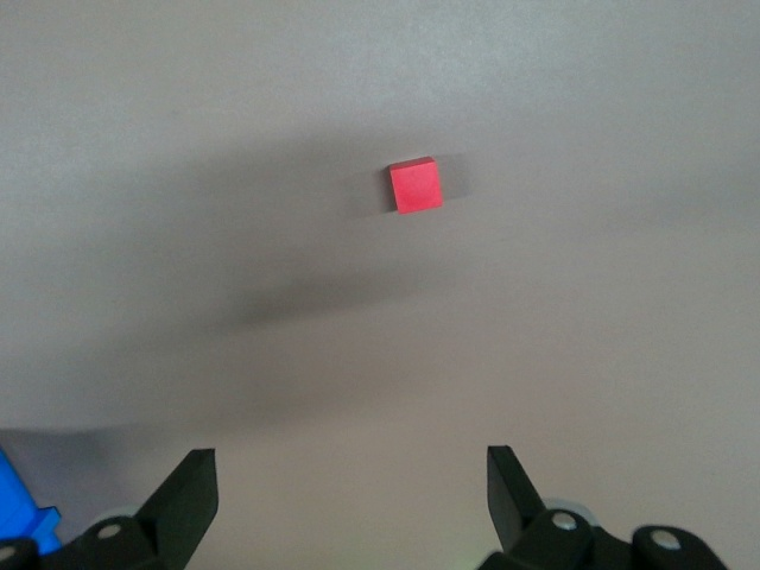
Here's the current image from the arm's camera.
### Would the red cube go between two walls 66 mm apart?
Yes.

